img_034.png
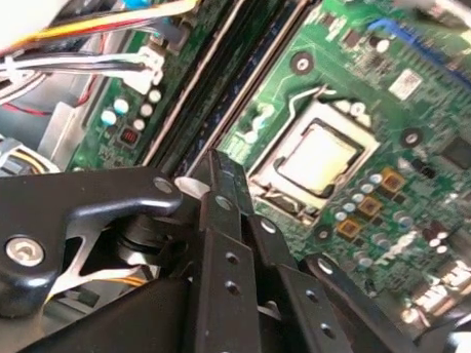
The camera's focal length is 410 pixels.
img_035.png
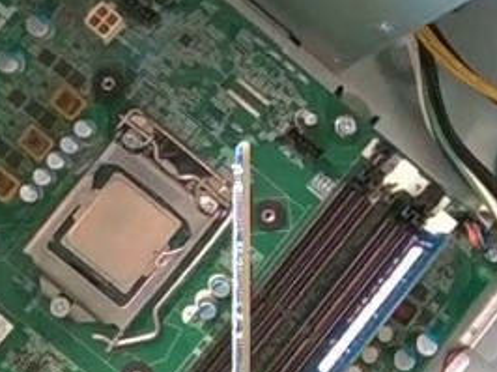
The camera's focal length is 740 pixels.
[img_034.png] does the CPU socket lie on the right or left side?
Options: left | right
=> right
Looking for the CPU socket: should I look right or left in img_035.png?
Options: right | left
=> left
